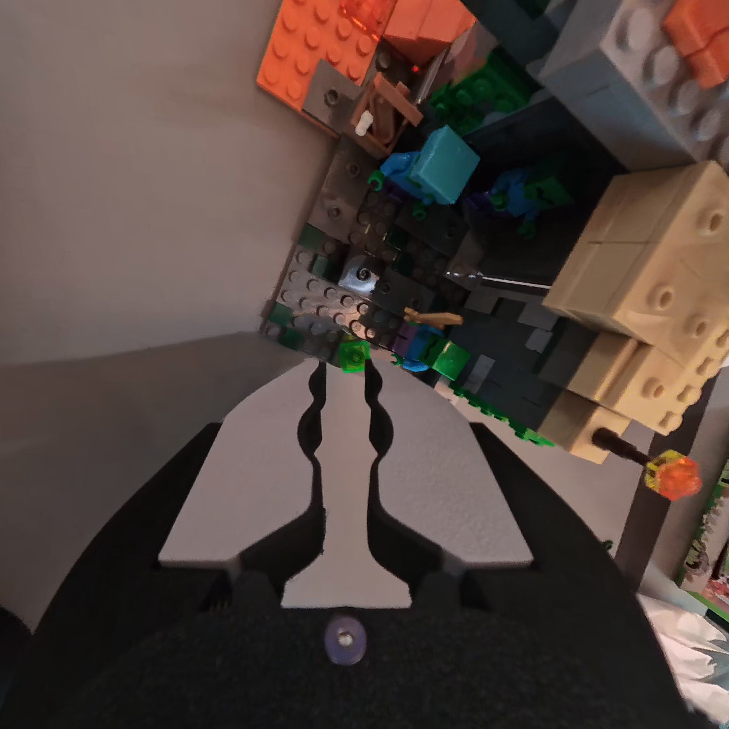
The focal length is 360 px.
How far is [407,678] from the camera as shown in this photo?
1.72 inches

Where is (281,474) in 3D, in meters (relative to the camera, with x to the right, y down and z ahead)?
(-0.019, 0.025, 0.077)

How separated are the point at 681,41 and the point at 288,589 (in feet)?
0.814

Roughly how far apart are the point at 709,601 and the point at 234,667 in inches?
19.05

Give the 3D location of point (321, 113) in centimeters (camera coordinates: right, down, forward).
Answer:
(-1.6, -8.7, 13.2)

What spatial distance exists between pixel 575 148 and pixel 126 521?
0.504 feet

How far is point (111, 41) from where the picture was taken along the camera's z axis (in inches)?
4.37

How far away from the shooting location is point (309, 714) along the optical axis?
0.131 ft

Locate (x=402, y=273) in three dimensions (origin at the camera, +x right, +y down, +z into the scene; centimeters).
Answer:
(1.6, -3.8, 16.0)

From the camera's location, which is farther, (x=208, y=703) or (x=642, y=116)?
(x=642, y=116)

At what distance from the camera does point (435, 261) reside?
0.164 meters

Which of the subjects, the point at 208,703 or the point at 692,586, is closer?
the point at 208,703

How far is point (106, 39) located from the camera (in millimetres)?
111

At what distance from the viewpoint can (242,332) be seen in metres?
0.149

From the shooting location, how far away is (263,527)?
6.5cm

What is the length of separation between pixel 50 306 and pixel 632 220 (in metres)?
0.174

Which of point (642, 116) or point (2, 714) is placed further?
point (642, 116)

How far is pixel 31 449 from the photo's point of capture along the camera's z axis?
0.134 metres

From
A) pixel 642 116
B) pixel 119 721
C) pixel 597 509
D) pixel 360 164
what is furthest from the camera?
pixel 597 509

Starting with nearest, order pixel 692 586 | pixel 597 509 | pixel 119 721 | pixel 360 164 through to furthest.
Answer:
pixel 119 721 < pixel 360 164 < pixel 597 509 < pixel 692 586

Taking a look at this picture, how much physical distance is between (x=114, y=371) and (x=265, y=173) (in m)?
0.095

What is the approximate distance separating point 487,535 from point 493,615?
0.017 metres

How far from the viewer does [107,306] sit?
130 mm
